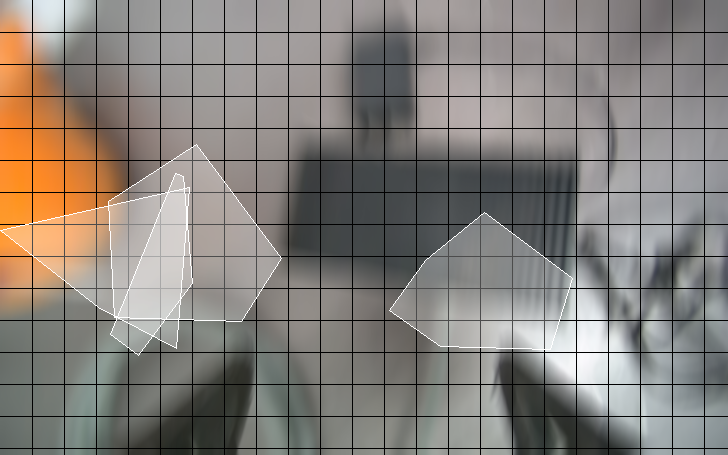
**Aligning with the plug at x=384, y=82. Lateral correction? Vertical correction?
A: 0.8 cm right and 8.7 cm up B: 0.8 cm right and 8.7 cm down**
A

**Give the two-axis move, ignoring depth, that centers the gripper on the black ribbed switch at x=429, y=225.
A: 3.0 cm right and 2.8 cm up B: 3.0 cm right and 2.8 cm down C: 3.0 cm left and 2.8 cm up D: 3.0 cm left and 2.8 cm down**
A

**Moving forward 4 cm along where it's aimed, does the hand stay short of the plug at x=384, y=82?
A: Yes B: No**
A

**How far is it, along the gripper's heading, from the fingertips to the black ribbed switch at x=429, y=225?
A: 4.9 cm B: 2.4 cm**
A

